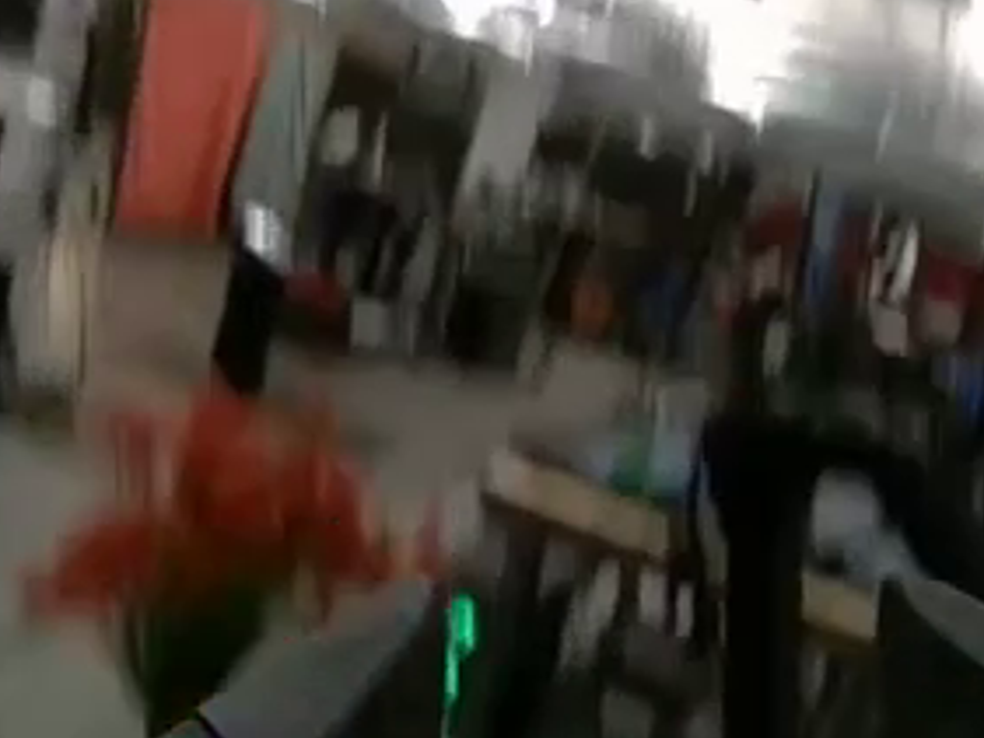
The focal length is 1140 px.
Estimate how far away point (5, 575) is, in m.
2.834
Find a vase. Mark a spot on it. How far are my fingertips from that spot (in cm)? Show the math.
Where the fingertips would meet: at (676, 634), depth ≈ 11.0 cm
Vase: at (194, 638), depth ≈ 55.0 cm
Ahead = object depth - fingertip depth = 55.0 - 11.0 = 44.0 cm
Right of the fingertips ≈ -19.3 cm
Down from the fingertips ≈ 7.9 cm
Total distance = sqrt(ahead^2 + right^2 + down^2) = sqrt(44.0^2 + (-19.3)^2 + 7.9^2) = 48.7 cm
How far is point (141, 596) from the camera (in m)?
0.520
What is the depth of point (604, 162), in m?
5.084
